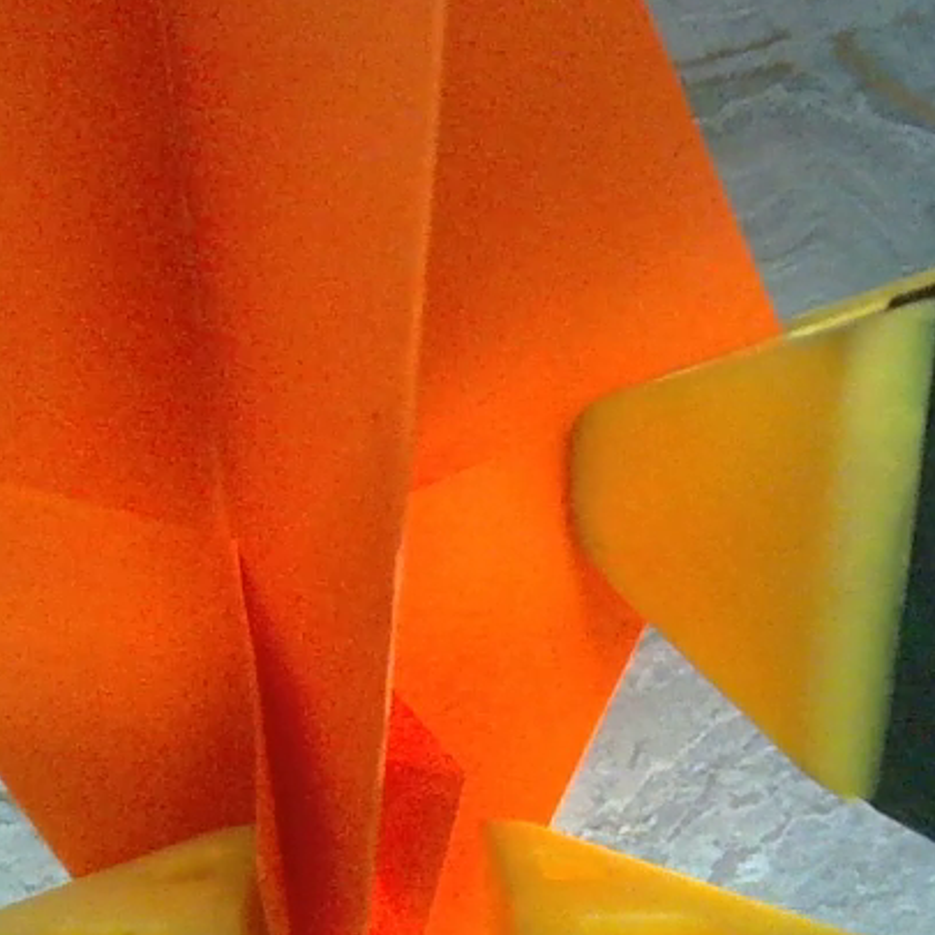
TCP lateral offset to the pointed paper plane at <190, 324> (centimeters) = 1.9 left
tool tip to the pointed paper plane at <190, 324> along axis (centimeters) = 2.2
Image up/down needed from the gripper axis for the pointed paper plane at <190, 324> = up
